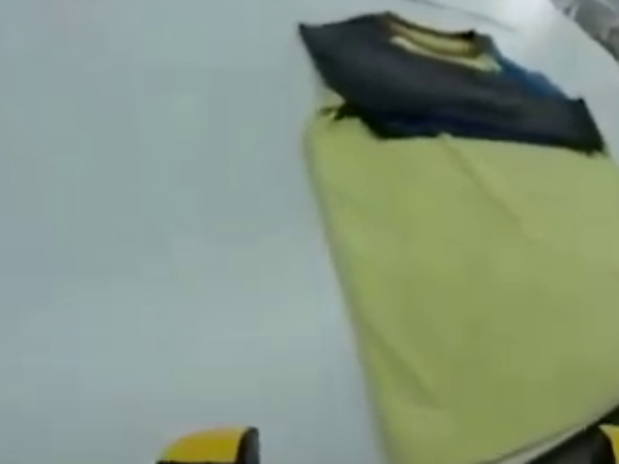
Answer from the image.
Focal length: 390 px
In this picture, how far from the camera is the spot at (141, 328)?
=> Depth: 16.9 cm.
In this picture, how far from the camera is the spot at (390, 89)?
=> Depth: 30.2 cm.
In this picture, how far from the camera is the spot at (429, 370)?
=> Depth: 17.6 cm.
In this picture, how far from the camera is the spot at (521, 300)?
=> Depth: 21.0 cm.
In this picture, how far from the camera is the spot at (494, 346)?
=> Depth: 18.8 cm.
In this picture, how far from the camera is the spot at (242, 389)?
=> Depth: 16.0 cm.
